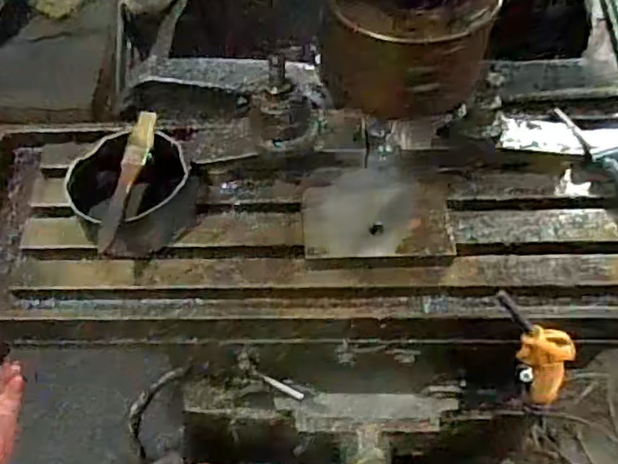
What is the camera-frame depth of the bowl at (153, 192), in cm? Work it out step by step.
Opposite edges: (65, 194), (200, 194)
True size across the view ~ 12.4 cm
Size in pixels = 200 - 65 = 135 px
Focal length ~ 630 px
Depth = focal length * true size / size in pixels = 630 * 12.4 / 135 = 57.9 cm
